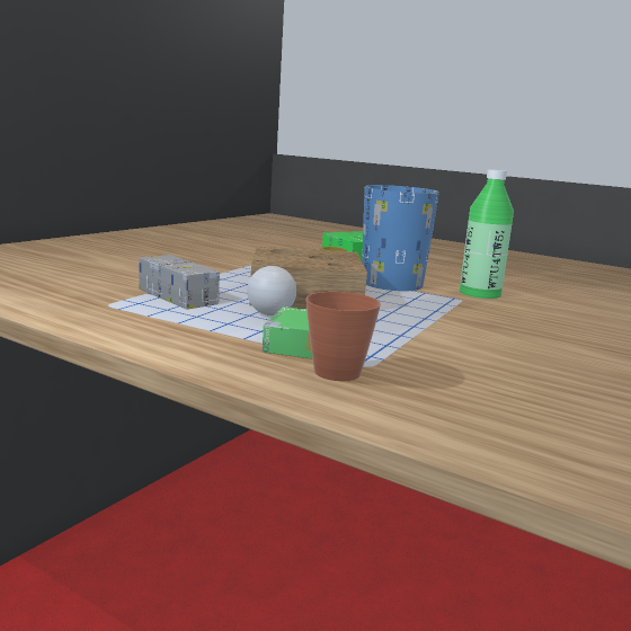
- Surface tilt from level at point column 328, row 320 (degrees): 81
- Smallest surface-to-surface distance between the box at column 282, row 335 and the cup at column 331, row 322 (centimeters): 1
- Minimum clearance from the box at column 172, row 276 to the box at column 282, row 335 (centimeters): 14
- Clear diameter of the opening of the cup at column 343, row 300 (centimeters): 7
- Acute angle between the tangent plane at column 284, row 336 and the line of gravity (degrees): 0
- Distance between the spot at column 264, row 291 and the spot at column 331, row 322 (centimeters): 22
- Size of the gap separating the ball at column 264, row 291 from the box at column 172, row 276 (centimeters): 5
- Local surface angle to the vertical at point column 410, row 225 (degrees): 3
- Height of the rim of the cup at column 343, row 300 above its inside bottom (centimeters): 8
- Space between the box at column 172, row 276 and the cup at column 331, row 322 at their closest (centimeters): 25
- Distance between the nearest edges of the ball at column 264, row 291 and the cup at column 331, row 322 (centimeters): 15
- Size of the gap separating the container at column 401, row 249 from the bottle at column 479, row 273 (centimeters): 5
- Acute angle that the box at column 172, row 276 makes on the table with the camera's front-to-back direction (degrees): 45
